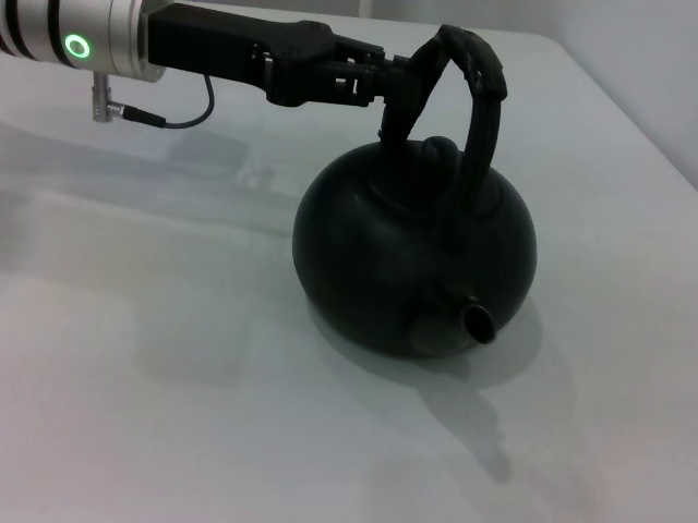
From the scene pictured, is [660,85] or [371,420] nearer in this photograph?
[371,420]

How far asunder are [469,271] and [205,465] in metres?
0.14

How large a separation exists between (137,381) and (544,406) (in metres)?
0.20

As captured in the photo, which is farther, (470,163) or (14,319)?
(14,319)

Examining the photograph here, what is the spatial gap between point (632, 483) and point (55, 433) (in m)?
0.27

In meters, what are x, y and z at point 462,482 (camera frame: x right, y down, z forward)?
(0.049, 0.100, 0.304)

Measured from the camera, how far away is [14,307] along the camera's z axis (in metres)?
0.35

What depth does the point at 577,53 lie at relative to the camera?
2.147 ft

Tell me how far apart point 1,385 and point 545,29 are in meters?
0.62

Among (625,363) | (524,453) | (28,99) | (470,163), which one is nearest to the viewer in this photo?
(470,163)

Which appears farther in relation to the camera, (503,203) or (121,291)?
(121,291)

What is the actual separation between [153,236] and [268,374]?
4.98 inches

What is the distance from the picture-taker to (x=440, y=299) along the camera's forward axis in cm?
29.5

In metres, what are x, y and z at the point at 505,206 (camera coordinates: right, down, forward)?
(0.070, -0.027, 0.311)

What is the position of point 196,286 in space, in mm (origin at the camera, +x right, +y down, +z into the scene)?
(-91, 13, 376)

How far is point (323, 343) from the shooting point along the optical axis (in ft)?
1.17

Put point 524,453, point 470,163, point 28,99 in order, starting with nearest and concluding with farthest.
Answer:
point 470,163 → point 524,453 → point 28,99

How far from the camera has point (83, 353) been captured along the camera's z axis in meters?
0.33

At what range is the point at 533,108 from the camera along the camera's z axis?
23.65 inches

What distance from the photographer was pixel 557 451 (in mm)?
324

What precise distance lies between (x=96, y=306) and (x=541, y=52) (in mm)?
532

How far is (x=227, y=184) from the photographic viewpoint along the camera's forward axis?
1.491 ft

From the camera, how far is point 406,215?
300mm
